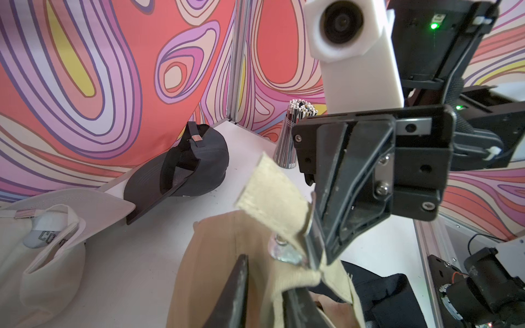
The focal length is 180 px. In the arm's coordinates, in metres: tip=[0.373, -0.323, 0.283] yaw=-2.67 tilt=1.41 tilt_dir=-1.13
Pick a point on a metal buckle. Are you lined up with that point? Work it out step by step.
Metal buckle: pixel (283, 253)
Where the gripper would land if it went straight down: (263, 264)
Offset right in the picture ≈ 0.003 m
Offset up in the picture ≈ -0.008 m, after correcting for the viewing angle (in raw pixels, the point is above the landing spot)
Picture right, in the arm's axes = (cos(yaw), sin(yaw)) = (cos(-2.67), sin(-2.67)) = (-0.891, -0.454)
Picture up, in the arm's axes = (-sin(yaw), cos(yaw)) = (0.454, -0.891)
Move = offset right × picture right + offset up × picture up = 0.003 × (-0.891, -0.454) + (-0.008) × (0.454, -0.891) = (-0.006, 0.006) m
Goal = tip + move = (0.373, -0.323) + (-0.006, 0.006) = (0.367, -0.317) m
Length of the move = √((-0.006)² + 0.006²) = 0.008 m
Lined up (within 0.02 m)? 0.008 < 0.02, so yes
